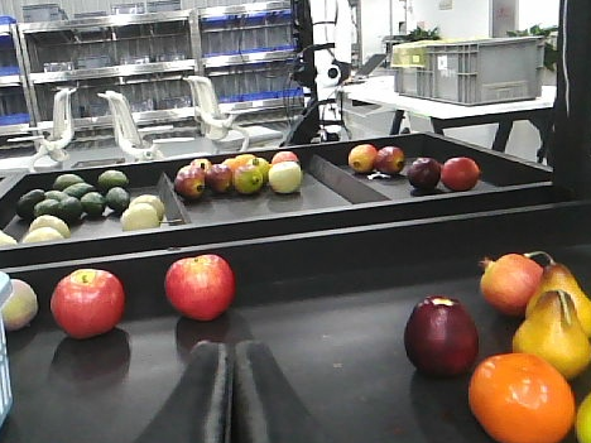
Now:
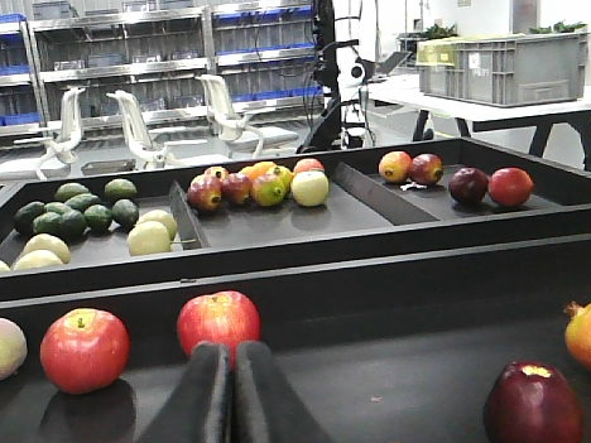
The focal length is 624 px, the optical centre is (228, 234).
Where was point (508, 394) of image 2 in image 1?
[420, 319]
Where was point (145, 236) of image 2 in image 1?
[136, 216]
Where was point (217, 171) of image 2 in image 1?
[202, 162]
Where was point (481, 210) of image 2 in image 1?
[436, 194]
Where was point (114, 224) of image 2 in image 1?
[108, 209]
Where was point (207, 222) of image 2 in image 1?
[192, 208]
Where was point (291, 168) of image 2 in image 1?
[268, 160]
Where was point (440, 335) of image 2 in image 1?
[384, 290]
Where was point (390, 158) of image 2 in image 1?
[358, 150]
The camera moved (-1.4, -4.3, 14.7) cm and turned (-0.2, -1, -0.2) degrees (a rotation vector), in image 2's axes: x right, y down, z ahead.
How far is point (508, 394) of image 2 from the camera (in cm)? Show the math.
Same point in image 1: (420, 319)
Lens distortion: small
Without the rotation = (420, 319) rotated by (0.2, 1, 0.2) degrees = (432, 318)
Disparity in x = 432 − 508 = -76 px
Pixels from centre = 432 − 228 = 204 px
Depth = (focal length × move right − pixels from centre × move ahead) ÷ disparity = (624 × (-1.4) − 204 × 14.7) ÷ (-76) = (-873.6 − 2998.8) ÷ (-76) = -3872.4 ÷ (-76) = 51.0 cm
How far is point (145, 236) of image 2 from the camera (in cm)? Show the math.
Same point in image 1: (136, 216)
Lens distortion: small
Without the rotation = (136, 216) rotated by (0.2, 1, 0.2) degrees = (147, 214)
Disparity in y = 214 − 236 = -22 px
Pixels from centre = 214 − 234 = -20 px
Depth = (focal length × move down − pixels from centre × move ahead) ÷ disparity = (624 × (-4.3) − (-20) × 14.7) ÷ (-22) = (-2683.2 − (-294)) ÷ (-22) = -2389.2 ÷ (-22) = 108.6 cm
